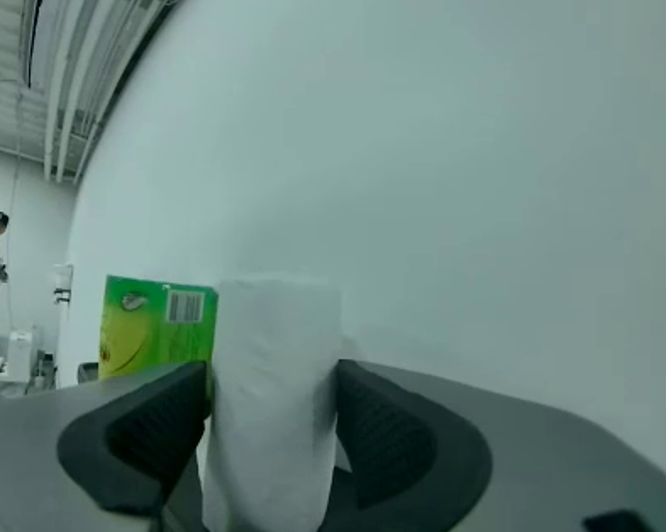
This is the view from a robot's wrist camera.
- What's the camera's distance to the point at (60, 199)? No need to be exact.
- 214 centimeters
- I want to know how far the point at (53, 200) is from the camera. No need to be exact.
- 206 centimeters
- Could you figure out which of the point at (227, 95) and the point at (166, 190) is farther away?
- the point at (166, 190)
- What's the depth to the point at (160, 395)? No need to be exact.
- 6 centimeters
